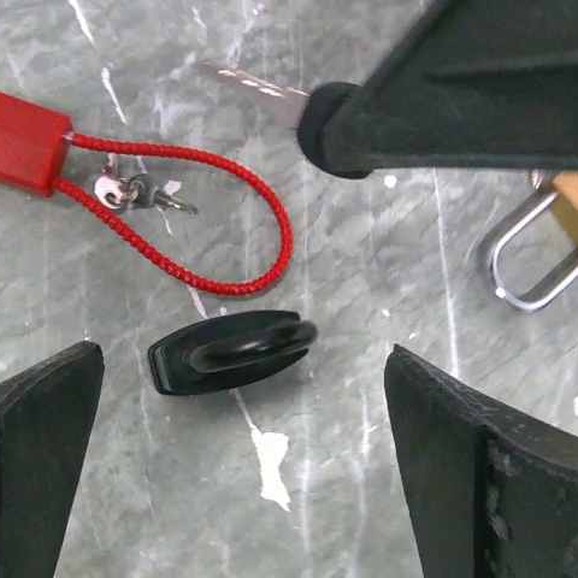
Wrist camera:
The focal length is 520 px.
<question>Consider two statements: the slim silver key located at x=146, y=192 is to the right of the red block located at x=18, y=145, and the slim silver key located at x=146, y=192 is to the left of the red block located at x=18, y=145. Which statement fails, the second claim or the first claim?</question>
<answer>the second claim</answer>
<question>In a horizontally flipped, selfie-style version of this photo, is the slim silver key located at x=146, y=192 on the left or right?</question>
<answer>right</answer>
<question>If a tool sits on the right side of the red block located at x=18, y=145 in the camera's view and pushes it sideways, will the red block located at x=18, y=145 move away from the gripper?</question>
<answer>yes</answer>
